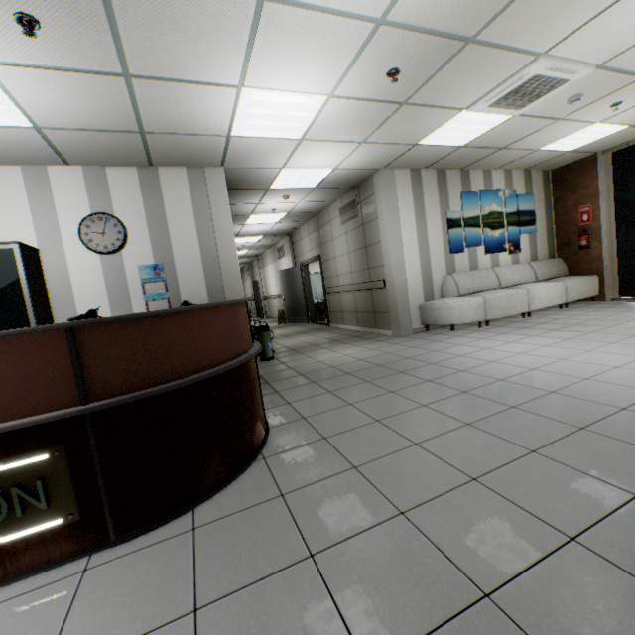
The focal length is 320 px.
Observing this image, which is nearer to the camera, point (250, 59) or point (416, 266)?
point (250, 59)

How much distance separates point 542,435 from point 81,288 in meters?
5.43

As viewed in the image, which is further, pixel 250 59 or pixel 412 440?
pixel 250 59

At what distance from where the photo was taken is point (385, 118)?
13.8 feet

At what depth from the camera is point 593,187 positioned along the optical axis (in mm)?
7188

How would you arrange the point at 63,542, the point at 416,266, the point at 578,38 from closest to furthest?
the point at 63,542 → the point at 578,38 → the point at 416,266

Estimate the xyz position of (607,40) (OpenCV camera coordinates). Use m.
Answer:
(2.97, -2.84, 3.25)

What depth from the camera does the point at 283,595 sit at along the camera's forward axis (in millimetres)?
1273

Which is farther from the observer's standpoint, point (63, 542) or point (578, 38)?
point (578, 38)

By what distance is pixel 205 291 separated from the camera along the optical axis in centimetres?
501

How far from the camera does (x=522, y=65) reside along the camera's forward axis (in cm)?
348

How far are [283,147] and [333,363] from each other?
331 centimetres

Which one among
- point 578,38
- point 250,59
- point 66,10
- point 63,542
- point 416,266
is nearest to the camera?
point 63,542

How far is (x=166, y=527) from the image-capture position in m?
1.77

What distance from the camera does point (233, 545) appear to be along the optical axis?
1572mm

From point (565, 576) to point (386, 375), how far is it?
2.80 meters

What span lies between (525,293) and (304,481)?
6394 mm

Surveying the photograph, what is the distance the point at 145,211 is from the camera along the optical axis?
4660mm

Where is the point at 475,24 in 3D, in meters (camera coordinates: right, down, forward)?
(1.39, -2.58, 2.79)

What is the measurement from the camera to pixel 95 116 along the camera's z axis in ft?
10.9

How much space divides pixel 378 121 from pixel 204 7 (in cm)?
260

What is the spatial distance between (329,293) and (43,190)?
645cm

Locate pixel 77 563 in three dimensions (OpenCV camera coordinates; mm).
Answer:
(-1206, 1236, 1599)
